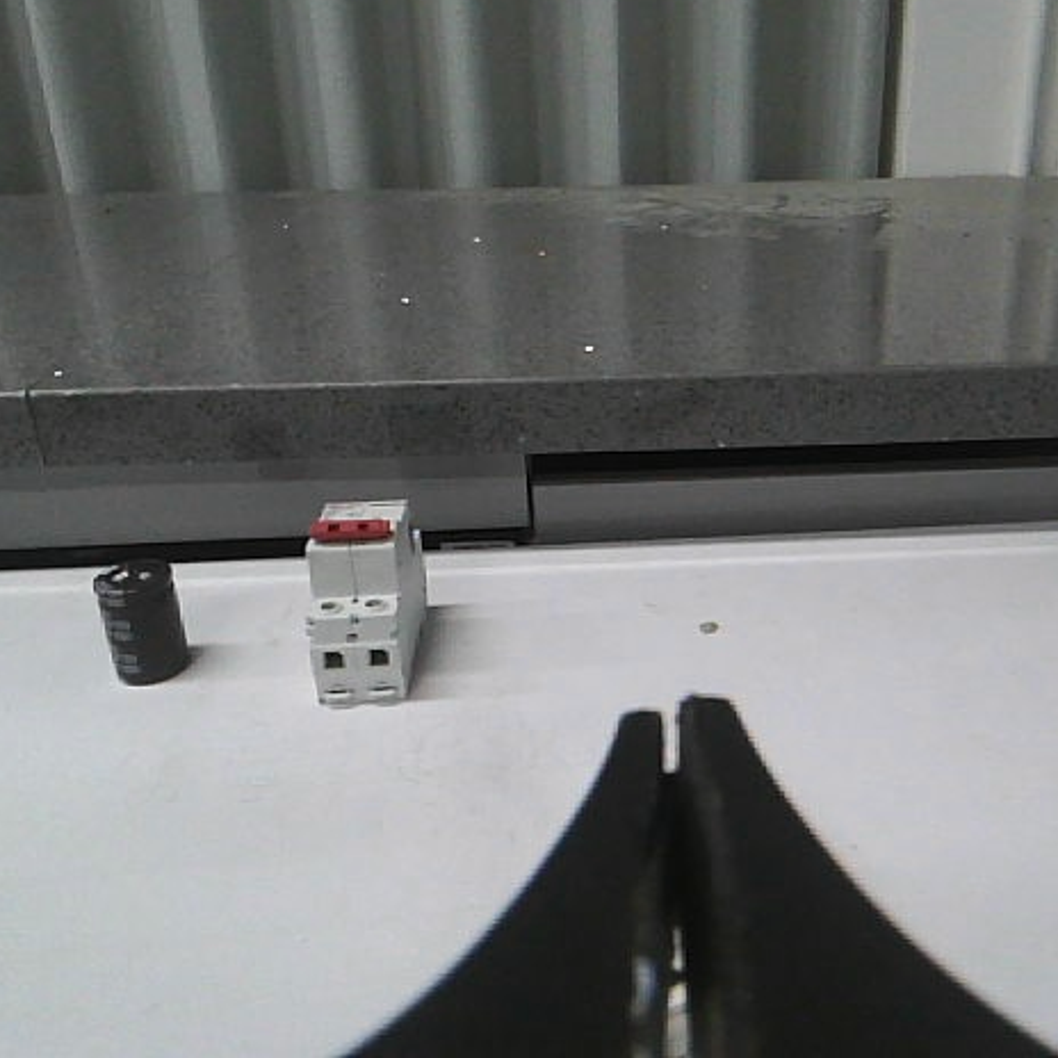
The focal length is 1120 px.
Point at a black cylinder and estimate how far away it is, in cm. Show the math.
Location: (135, 596)
Edge pixels: (128, 562), (158, 681)
Span in pixels = √((158 − 128)² + (681 − 562)²) = 123 px
Real span ≈ 5.2 cm
Depth = focal length × real span ÷ span in pixels = 1120 × 5.2 ÷ 123 = 47.3 cm
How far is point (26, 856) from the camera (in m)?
0.387
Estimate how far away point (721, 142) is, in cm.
104.2
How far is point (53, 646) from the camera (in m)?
0.516
